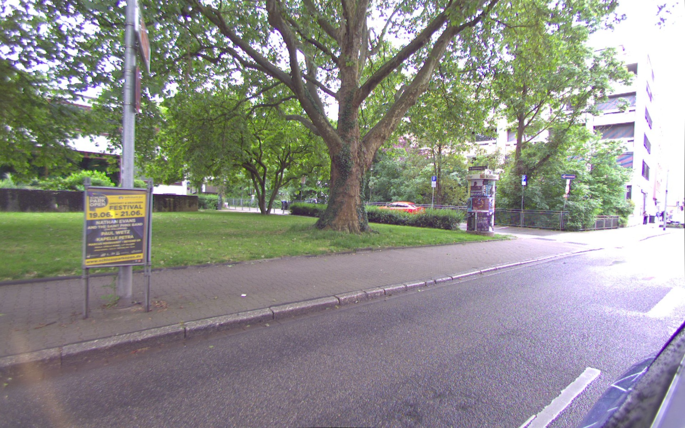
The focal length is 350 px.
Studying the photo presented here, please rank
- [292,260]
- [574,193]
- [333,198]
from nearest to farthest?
[292,260] → [333,198] → [574,193]

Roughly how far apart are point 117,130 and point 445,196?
27243 mm

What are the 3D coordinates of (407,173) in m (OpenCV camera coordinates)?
(6.35, -3.14, 32.10)

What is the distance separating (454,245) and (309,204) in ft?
58.2

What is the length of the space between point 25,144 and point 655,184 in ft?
221

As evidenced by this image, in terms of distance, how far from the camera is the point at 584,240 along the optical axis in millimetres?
16741

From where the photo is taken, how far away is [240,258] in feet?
25.8

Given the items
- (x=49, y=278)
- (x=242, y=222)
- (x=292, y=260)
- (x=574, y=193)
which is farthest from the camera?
(x=574, y=193)

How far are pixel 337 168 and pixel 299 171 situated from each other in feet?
50.5

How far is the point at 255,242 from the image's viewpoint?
9812 millimetres

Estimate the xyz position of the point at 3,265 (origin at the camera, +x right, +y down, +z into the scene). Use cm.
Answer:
(-545, 88, 578)

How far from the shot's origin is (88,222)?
4132mm

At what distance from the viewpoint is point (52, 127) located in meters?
10.6

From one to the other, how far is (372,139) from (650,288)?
8.70m

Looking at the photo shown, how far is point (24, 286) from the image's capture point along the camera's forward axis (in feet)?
17.3

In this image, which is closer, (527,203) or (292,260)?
(292,260)

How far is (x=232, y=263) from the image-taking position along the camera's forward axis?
24.9 feet

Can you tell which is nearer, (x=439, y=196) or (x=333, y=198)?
(x=333, y=198)

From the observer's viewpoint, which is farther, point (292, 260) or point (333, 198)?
point (333, 198)

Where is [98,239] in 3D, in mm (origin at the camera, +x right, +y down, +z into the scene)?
(-2821, 338, 4178)

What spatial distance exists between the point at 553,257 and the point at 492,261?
2966 millimetres

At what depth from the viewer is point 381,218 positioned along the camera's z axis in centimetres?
2424

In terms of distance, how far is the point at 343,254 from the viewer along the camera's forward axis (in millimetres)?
9434
